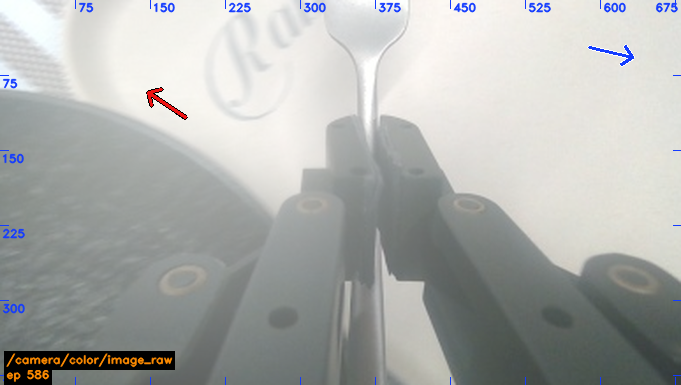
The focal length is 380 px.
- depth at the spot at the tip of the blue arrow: 15.0 cm
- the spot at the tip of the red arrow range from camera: 13.1 cm
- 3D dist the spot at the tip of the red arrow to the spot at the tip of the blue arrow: 18.5 cm
